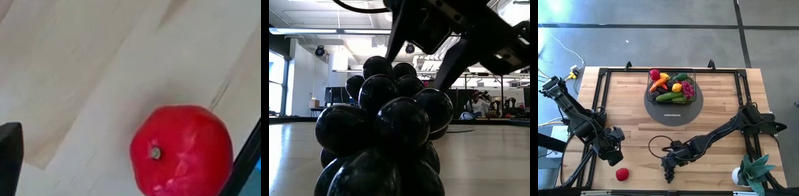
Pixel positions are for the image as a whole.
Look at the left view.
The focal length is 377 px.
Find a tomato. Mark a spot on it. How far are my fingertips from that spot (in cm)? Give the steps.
Where the fingertips would meet: pixel (154, 143), depth ≈ 11.0 cm
Tomato: pixel (181, 154), depth ≈ 22.6 cm
Ahead = object depth − fingertip depth = 22.6 − 11.0 = 11.6 cm
Right of the fingertips ≈ 2.7 cm
Down from the fingertips ≈ 2.7 cm
Total distance = √(ahead² + right² + down²) = √(11.6² + 2.7² + 2.7²) = 12.2 cm
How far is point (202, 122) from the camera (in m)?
0.23
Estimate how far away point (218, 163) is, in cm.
22.7
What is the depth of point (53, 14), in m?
0.25
